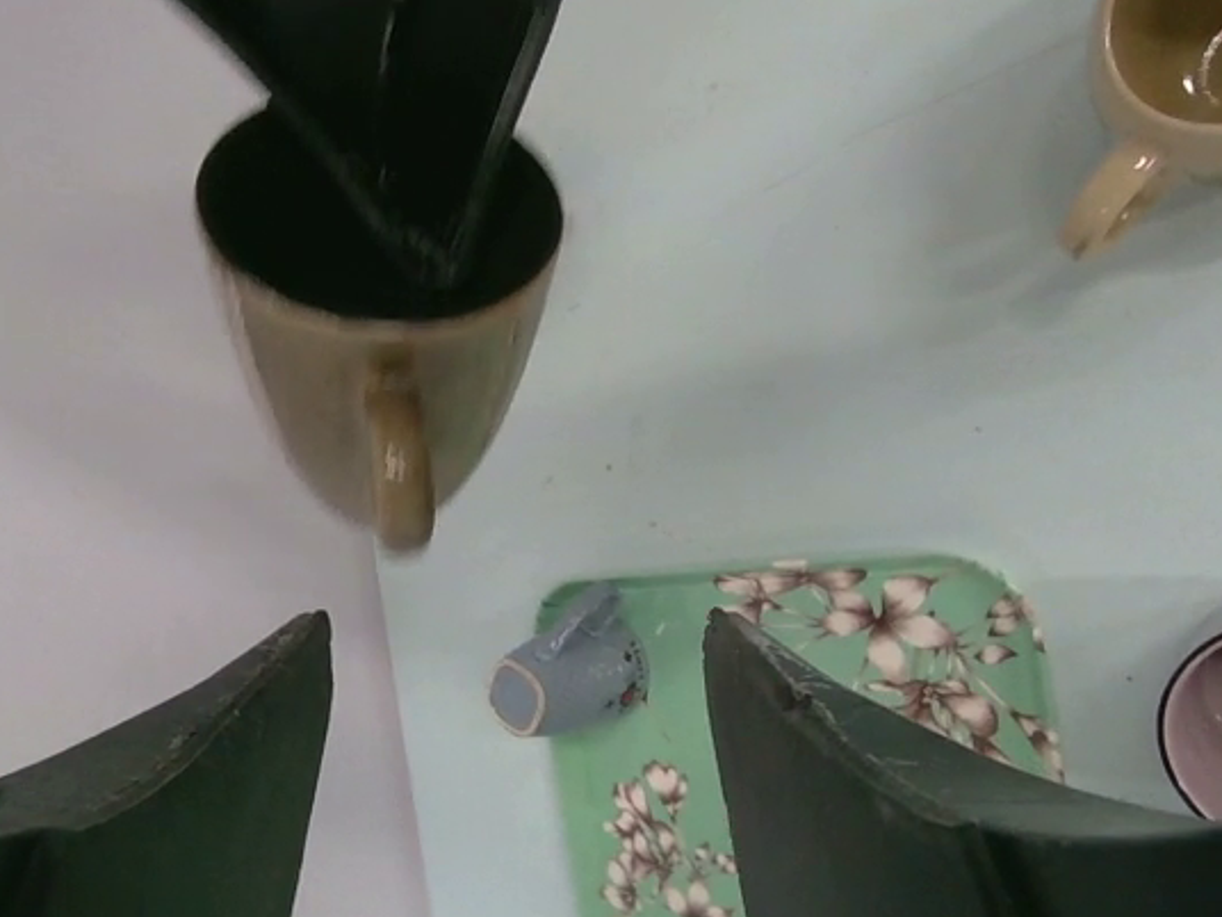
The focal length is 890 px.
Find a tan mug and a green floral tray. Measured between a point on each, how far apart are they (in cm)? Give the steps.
Tan mug: at (388, 379), depth: about 16.0 cm
Green floral tray: at (929, 637), depth: about 44.5 cm
Gap across the image: about 24.0 cm
Depth gap = 44.5 - 16.0 = 28.5 cm
Total distance = sqrt(gap across the image^2 + depth gap^2) = sqrt(24.0^2 + 28.5^2) = 37.3 cm
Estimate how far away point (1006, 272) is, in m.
0.405
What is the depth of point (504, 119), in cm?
16.8
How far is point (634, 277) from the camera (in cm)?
53.6
